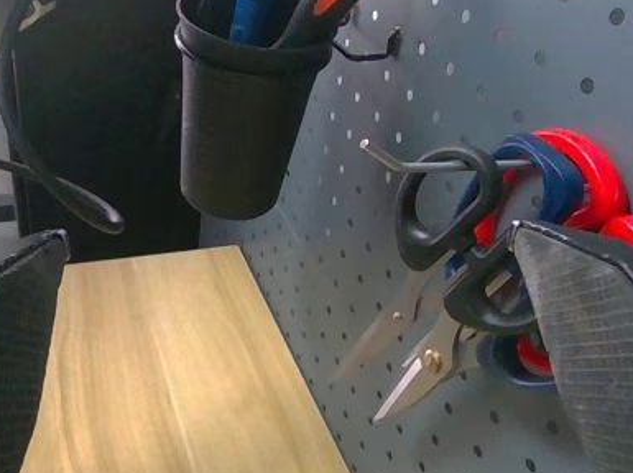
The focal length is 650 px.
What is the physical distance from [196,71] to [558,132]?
0.18 metres

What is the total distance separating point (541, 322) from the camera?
4.21 inches

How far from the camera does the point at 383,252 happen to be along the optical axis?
1.184ft

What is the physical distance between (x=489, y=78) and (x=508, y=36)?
1.9 centimetres

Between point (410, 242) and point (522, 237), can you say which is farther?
point (410, 242)

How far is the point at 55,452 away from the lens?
0.41m

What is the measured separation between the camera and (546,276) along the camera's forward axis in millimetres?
106

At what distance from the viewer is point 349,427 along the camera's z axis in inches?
16.96

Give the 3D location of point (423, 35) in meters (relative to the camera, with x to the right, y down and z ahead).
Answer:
(0.050, -0.095, 0.309)

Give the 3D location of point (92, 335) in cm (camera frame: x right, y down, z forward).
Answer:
(-17.3, 7.7, 49.2)

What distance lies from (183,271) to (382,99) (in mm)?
291

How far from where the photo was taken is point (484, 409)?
0.30 m

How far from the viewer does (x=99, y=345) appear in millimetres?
485

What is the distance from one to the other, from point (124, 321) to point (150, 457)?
0.13m

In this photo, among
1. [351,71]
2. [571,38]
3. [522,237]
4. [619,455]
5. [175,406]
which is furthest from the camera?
[175,406]

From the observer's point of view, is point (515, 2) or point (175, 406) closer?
point (515, 2)

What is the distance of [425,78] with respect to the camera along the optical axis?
1.017ft

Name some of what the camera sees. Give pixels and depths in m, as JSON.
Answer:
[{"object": "black cup", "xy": [240, 114], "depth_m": 0.330}, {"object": "red-and-blue-handled scissors", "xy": [569, 169], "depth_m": 0.223}]
